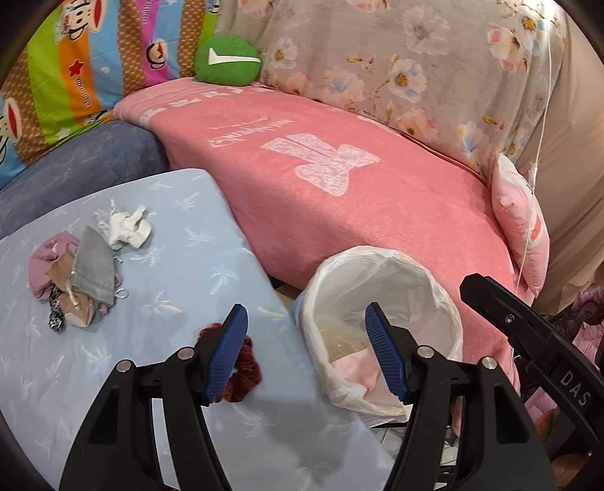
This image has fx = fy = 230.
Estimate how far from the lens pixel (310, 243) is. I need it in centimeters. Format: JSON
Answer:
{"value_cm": 42.6}
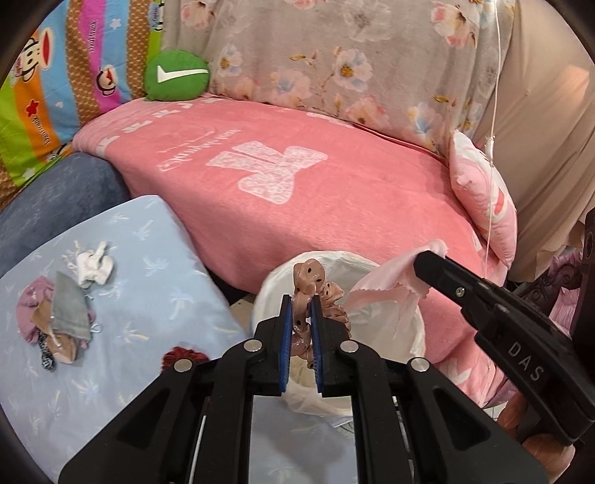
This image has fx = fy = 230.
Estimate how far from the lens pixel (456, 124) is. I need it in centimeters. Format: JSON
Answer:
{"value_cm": 62.3}
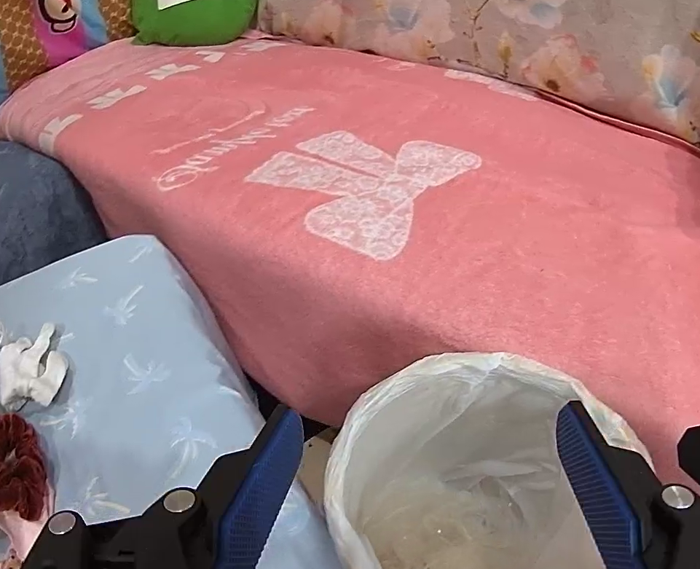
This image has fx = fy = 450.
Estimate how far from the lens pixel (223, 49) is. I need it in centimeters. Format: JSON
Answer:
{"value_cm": 94.9}
